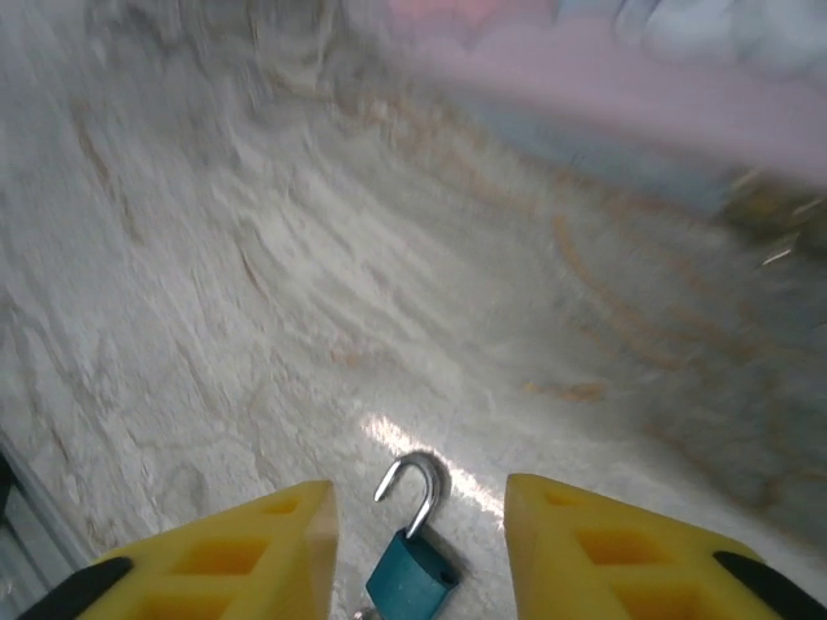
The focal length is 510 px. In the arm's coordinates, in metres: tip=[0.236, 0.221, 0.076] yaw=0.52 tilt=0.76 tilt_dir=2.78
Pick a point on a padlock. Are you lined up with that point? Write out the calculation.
Padlock: at (411, 581)
Where the gripper would land if it went straight down: (532, 449)
Gap right in the picture ≈ -0.037 m
Gap up in the picture ≈ -0.042 m
Picture right, in the arm's axes = (cos(yaw), sin(yaw)) = (cos(0.52), sin(0.52)) = (0.868, 0.497)
Picture up, in the arm's axes = (-sin(yaw), cos(yaw)) = (-0.497, 0.868)
Move = gap right × picture right + gap up × picture up = -0.037 × (0.868, 0.497) + (-0.042) × (-0.497, 0.868) = (-0.011, -0.055) m
Target = tip + move = (0.236, 0.221) + (-0.011, -0.055) = (0.225, 0.166) m
Length of the move = √((-0.011)² + (-0.055)²) = 0.056 m
Lined up (within 0.02 m)? 0.056 ≥ 0.02, so no
